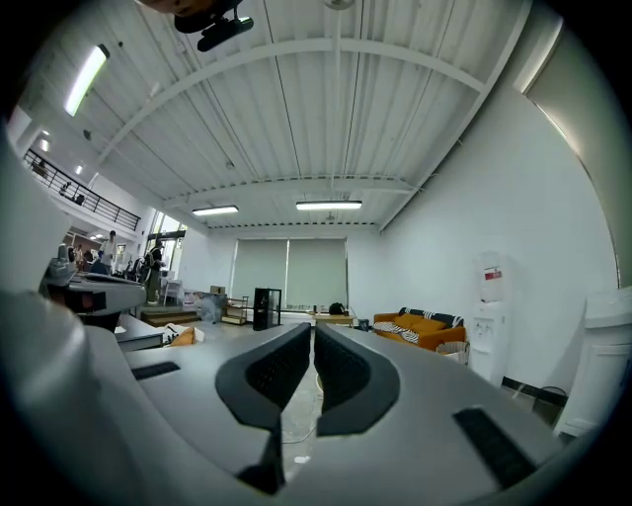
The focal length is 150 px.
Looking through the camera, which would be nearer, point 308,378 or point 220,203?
point 308,378

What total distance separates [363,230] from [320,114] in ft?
11.01

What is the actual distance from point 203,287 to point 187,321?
149.8 cm

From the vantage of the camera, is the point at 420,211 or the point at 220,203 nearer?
the point at 420,211

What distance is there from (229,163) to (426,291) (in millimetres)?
3900

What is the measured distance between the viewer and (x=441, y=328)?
1464 mm

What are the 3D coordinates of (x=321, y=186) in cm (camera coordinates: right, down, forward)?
(15.9, -109.9, 243.7)

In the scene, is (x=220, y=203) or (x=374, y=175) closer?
(x=374, y=175)

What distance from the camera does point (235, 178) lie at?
7.907ft

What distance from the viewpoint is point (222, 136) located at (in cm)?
155.1

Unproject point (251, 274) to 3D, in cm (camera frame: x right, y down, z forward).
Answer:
(-188.3, 74.3, 439.0)

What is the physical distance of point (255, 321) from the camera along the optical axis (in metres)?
3.38

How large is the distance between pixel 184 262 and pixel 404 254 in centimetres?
699.2

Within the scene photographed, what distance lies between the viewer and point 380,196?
280.9 cm

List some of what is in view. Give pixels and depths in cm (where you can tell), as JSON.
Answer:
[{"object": "white cable", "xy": [298, 441]}, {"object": "orange sofa", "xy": [421, 324], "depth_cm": 179.6}]

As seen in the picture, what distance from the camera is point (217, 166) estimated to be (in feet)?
6.79

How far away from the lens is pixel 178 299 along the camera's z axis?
3519 millimetres

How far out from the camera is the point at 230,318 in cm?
361.9
